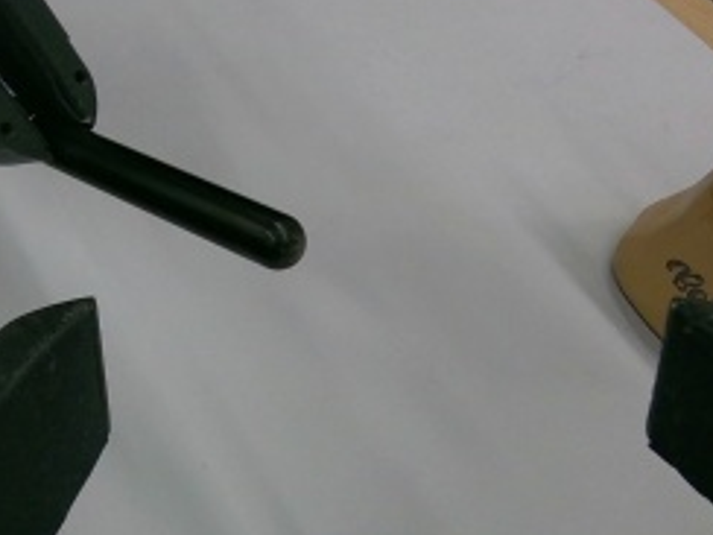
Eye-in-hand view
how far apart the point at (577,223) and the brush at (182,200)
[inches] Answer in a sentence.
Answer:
The straight-line distance between the point at (577,223) and the brush at (182,200) is 8.4 inches.
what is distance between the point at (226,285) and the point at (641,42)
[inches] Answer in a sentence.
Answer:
Measured in 3D, the distance from the point at (226,285) to the point at (641,42) is 12.2 inches.
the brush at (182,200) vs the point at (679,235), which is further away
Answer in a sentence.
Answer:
Seen from the camera, of the brush at (182,200) and the point at (679,235) the further one is the point at (679,235).
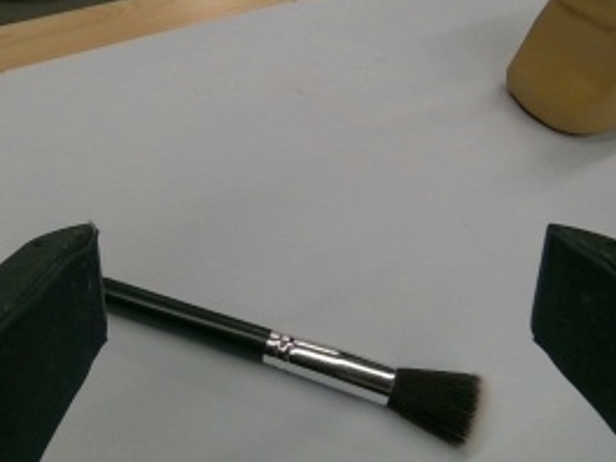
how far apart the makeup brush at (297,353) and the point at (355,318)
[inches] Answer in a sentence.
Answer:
The straight-line distance between the makeup brush at (297,353) and the point at (355,318) is 1.3 inches.
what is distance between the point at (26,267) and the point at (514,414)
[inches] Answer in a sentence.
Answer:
Measured in 3D, the distance from the point at (26,267) to the point at (514,414) is 6.7 inches.
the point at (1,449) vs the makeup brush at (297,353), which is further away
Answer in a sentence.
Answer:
Seen from the camera, of the point at (1,449) and the makeup brush at (297,353) the further one is the makeup brush at (297,353).
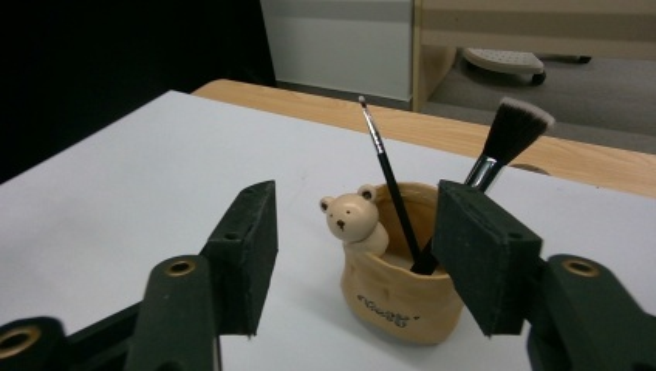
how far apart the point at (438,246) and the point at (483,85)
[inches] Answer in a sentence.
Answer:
The straight-line distance between the point at (438,246) and the point at (483,85) is 71.6 inches.
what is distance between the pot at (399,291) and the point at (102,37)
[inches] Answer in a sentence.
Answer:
Measured in 3D, the distance from the pot at (399,291) to the point at (102,37) is 50.4 inches.
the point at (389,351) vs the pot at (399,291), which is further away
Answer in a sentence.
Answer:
Seen from the camera, of the point at (389,351) and the pot at (399,291) the further one is the point at (389,351).
